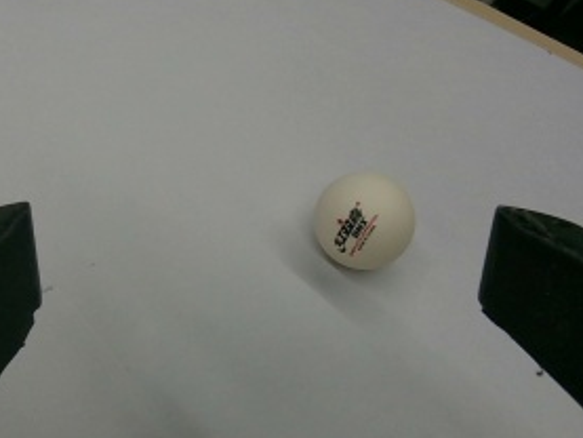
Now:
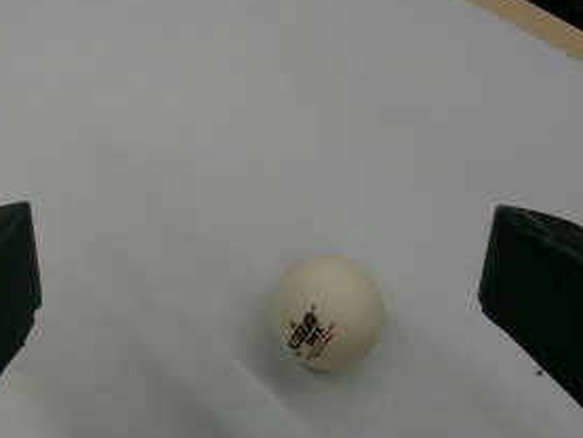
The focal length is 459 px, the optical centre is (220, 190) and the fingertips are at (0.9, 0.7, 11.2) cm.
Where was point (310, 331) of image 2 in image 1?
[355, 224]
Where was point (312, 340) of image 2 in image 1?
[357, 232]
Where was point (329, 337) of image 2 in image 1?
[372, 228]
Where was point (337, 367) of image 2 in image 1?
[374, 265]
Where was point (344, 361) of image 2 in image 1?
[380, 259]
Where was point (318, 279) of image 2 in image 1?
[361, 183]
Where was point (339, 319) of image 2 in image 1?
[380, 213]
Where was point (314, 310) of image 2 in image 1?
[359, 206]
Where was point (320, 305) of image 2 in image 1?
[363, 202]
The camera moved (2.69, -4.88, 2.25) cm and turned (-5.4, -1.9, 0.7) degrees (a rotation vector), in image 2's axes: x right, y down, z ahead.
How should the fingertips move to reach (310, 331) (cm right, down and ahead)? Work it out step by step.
In image 1: (355, 224)
Lens distortion: small
Without the rotation = (355, 224) rotated by (5.4, 1.9, -0.7) degrees = (372, 179)
Disparity in y = 179 - 331 = -152 px
Pixels from centre = 179 - 190 = -11 px
Depth = (focal length * move down - pixels from centre * move ahead) / disparity = (459 * (-4.88) - (-11) * 2.25) / (-152) = (-2239.92 - (-24.75)) / (-152) = -2215.17 / (-152) = 14.6 cm
Right of the camera = (x - centre x) * depth / focal length = (310 - 220) * 14.6 / 459 = 2.9 cm
Down from the camera = (y - centre y) * depth / focal length = (331 - 190) * 14.6 / 459 = 4.5 cm
Offset = (right, down, depth) - fingertips = (2.9, 4.5, 14.6) - (0.9, 0.7, 11.2) = (2.0, 3.8, 3.4) cm
Would the fingertips close on that exact spot? no
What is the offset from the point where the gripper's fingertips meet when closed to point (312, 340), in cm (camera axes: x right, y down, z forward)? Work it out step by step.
In image 1: (357, 232)
Lens distortion: small
Without the rotation = (357, 232) rotated by (5.4, 1.9, -0.7) degrees = (373, 187)
Disparity in y = 187 - 340 = -153 px
Pixels from centre = 187 - 190 = -3 px
Depth = (focal length * move down - pixels from centre * move ahead) / disparity = (459 * (-4.88) - (-3) * 2.25) / (-153) = (-2239.92 - (-6.75)) / (-153) = -2233.17 / (-153) = 14.6 cm
Right of the camera = (x - centre x) * depth / focal length = (312 - 220) * 14.6 / 459 = 2.9 cm
Down from the camera = (y - centre y) * depth / focal length = (340 - 190) * 14.6 / 459 = 4.8 cm
Offset = (right, down, depth) - fingertips = (2.9, 4.8, 14.6) - (0.9, 0.7, 11.2) = (2.0, 4.1, 3.4) cm
Would the fingertips close on that exact spot? no
